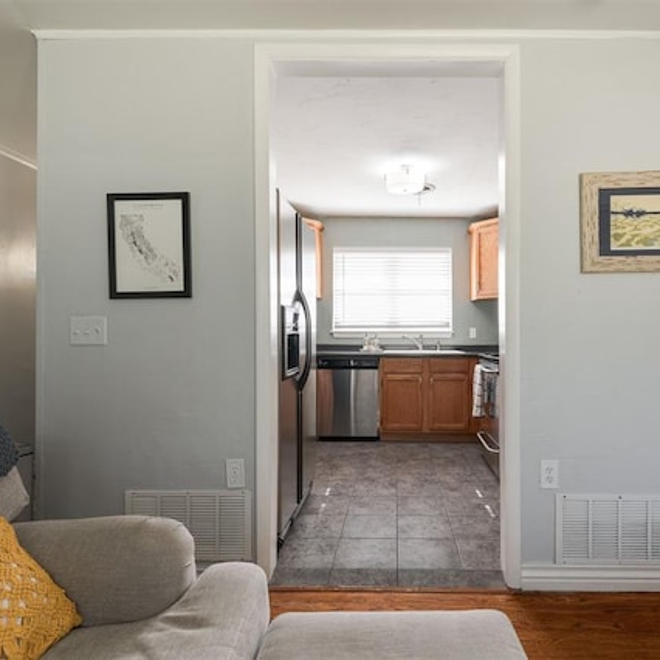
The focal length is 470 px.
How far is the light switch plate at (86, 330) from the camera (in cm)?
211.3
